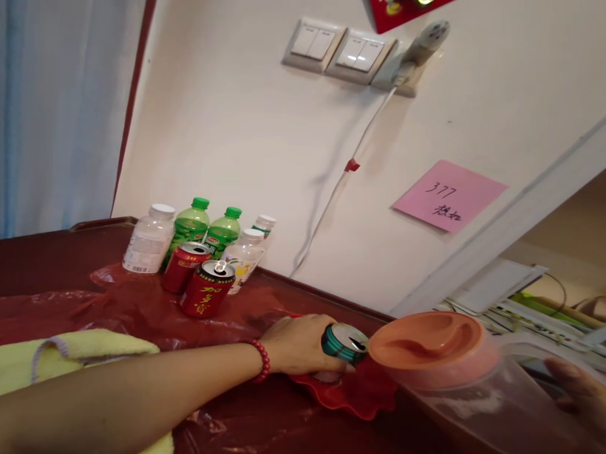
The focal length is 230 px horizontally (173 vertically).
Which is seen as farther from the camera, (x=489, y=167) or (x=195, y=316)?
(x=489, y=167)

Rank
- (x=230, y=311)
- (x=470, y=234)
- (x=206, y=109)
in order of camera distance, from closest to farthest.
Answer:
(x=230, y=311)
(x=206, y=109)
(x=470, y=234)

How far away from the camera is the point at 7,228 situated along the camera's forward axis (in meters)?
0.331

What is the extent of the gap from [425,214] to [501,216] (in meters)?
0.137

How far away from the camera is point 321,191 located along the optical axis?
1.762 feet

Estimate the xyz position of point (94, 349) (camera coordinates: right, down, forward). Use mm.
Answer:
(-211, 166, 188)

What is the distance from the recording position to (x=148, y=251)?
357mm

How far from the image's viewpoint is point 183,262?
346 mm

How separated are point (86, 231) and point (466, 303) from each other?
95.4 centimetres

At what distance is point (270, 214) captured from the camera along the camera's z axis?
55.1 centimetres

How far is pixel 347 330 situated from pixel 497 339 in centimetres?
16.1

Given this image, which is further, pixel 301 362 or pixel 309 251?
pixel 309 251

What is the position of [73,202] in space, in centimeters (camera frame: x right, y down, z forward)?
(-49.0, -7.2, 41.9)

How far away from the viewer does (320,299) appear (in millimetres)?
562

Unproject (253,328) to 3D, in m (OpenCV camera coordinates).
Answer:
(-0.084, 0.227, 0.366)

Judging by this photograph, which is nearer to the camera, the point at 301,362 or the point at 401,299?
the point at 301,362

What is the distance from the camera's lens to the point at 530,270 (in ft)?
2.078

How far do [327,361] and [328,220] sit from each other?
0.365m

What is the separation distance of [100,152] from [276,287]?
54.0 centimetres

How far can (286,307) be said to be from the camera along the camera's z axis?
0.472 meters

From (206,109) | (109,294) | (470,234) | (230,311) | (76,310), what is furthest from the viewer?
(470,234)

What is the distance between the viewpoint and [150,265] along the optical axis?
1.238 feet

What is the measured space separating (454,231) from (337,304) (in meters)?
0.326
